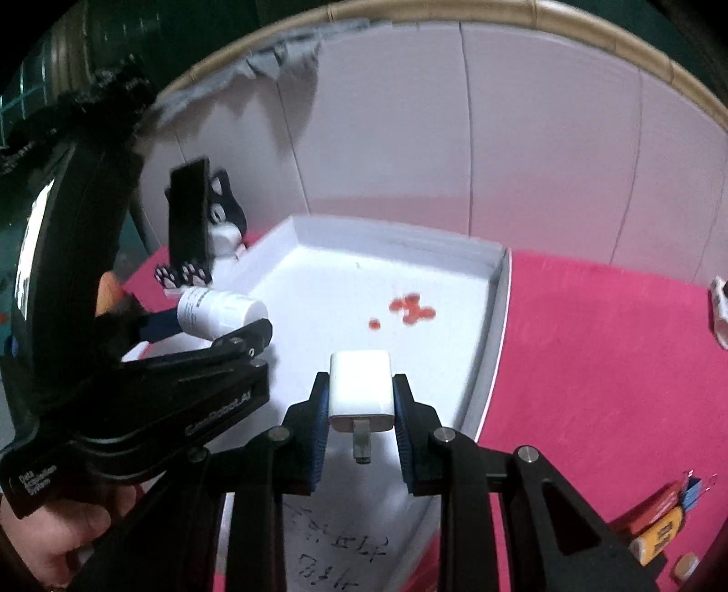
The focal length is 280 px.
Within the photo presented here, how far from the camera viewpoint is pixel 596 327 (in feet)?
0.62

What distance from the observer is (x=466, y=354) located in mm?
202

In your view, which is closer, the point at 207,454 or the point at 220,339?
the point at 207,454

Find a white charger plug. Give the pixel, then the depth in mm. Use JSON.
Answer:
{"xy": [362, 390], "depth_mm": 100}

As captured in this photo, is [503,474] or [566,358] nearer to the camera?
[503,474]

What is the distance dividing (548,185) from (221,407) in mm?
320

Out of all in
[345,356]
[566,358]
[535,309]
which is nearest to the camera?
[345,356]

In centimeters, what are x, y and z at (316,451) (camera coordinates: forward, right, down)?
(7.2, -1.3, 4.2)

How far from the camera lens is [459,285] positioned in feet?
0.83

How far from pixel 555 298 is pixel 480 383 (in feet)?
0.44

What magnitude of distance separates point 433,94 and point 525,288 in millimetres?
207

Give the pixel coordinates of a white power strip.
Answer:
(719, 310)

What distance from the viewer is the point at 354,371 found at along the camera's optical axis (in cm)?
10.5

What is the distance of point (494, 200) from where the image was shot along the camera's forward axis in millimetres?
256

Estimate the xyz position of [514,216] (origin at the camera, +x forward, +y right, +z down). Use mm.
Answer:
(260, 166, -97)

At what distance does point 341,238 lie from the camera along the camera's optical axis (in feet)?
1.01

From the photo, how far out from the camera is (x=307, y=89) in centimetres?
22.5

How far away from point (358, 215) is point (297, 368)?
0.20m

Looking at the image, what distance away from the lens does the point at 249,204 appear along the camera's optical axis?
35.1 cm
